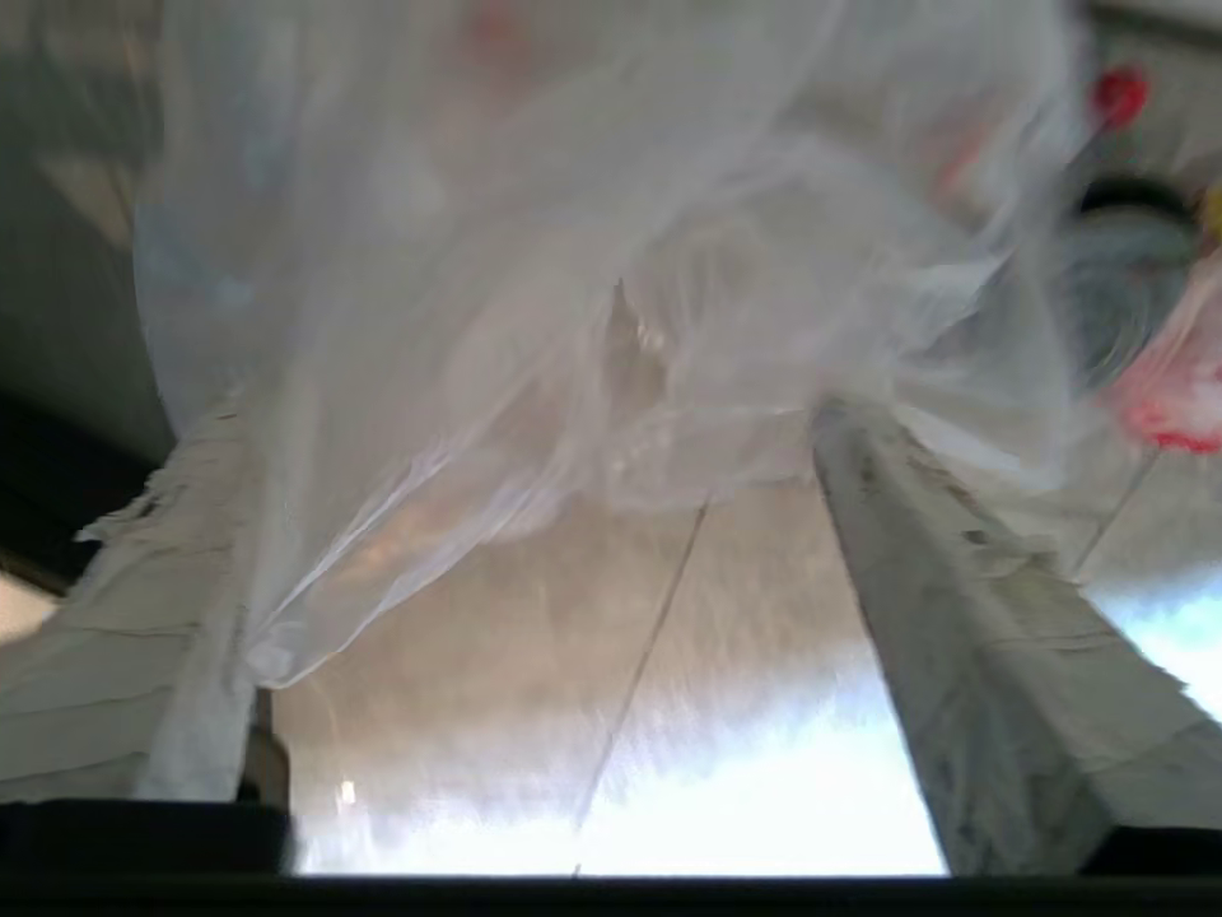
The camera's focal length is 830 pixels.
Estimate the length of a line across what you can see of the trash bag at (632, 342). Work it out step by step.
Physical size ≈ 64.4 cm
Opposite edges: (149, 342), (1059, 342)
Apparent size = 1059 - 149 = 910 px
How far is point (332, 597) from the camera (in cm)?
66.9
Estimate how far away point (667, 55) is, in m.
0.48
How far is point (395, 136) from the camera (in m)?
0.49
